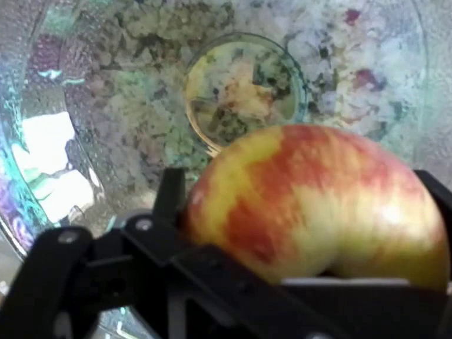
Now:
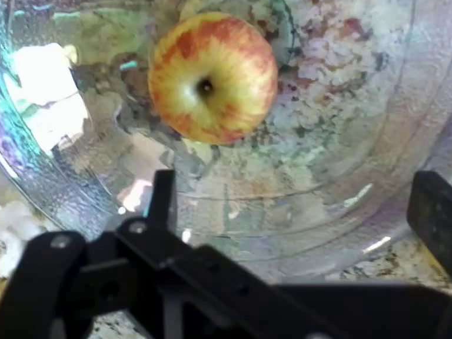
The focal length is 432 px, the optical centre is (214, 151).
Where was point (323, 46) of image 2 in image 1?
[337, 99]
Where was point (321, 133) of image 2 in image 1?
hidden
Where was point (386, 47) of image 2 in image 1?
[403, 94]
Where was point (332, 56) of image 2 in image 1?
[348, 108]
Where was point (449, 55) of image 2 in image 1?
out of view
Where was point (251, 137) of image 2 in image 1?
hidden
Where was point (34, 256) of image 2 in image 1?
on the gripper
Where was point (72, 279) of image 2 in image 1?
on the gripper
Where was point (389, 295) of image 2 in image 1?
on the gripper
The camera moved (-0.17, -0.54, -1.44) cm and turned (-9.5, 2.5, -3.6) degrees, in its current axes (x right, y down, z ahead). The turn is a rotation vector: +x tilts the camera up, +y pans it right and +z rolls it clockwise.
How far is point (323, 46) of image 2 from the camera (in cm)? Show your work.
Same point in image 1: (337, 99)
Lens distortion: small
With the camera's turn undone = (337, 99) rotated by (9.5, -2.5, 3.6) degrees = (326, 33)
Shift in y = 33 - 46 = -13 px
Pixels from centre = 33 - 151 = -118 px
Depth = (focal length * move down - pixels from centre * move ahead) / shift = (432 * (-0.54) - (-118) * (-1.44)) / (-13) = (-233.28 - 169.92) / (-13) = -403.2 / (-13) = 31.0 cm
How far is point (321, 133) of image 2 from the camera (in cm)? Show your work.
Same point in image 1: hidden, so can't triangulate
Depth by eye: about 32.8 cm
